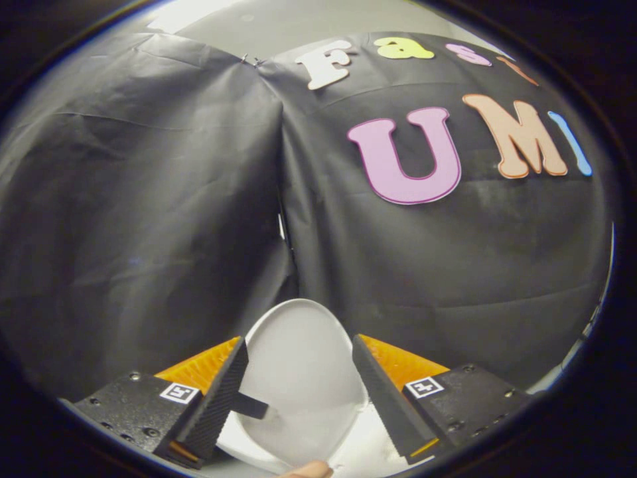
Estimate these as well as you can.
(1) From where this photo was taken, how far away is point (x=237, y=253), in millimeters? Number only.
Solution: 455
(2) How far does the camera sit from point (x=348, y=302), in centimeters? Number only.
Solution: 59.6
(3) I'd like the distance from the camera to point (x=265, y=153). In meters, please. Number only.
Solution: 0.561
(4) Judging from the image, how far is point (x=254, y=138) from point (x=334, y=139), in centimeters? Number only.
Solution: 24.7
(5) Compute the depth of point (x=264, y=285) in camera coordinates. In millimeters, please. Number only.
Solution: 501
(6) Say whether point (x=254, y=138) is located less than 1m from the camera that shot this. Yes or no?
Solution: Yes
